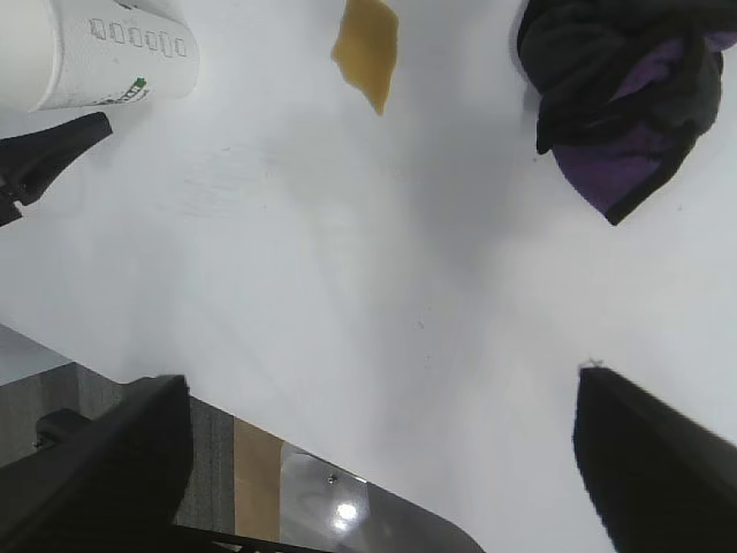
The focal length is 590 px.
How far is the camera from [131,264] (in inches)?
19.79

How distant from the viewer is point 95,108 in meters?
0.507

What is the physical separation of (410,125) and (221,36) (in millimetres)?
165

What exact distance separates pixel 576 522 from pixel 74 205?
47.2 centimetres

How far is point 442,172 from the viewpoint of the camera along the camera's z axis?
0.346 m

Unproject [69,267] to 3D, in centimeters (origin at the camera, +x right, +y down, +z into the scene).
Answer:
(-28.0, 0.4, 55.1)

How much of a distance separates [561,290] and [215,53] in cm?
29.0

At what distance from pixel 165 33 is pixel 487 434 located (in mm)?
336

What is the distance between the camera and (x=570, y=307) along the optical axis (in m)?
0.318

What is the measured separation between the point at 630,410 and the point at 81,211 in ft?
1.737

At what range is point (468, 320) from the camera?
1.150 feet

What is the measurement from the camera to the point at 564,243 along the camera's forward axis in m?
0.315

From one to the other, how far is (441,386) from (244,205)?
0.192 meters

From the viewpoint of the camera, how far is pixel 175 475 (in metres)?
0.112

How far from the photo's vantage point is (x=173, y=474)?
11.1 centimetres

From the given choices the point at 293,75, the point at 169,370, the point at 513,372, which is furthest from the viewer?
the point at 169,370

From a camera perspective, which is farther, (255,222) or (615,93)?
(255,222)

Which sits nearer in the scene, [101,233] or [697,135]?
[697,135]

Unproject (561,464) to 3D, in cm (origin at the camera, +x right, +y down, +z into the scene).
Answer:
(10.6, 11.2, 33.2)

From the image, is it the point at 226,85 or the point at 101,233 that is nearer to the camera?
the point at 226,85

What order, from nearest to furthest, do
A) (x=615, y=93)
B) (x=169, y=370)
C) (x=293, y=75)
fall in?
1. (x=615, y=93)
2. (x=293, y=75)
3. (x=169, y=370)

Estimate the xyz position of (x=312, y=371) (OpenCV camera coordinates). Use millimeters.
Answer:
(-42, 76, 416)

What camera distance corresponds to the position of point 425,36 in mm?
339
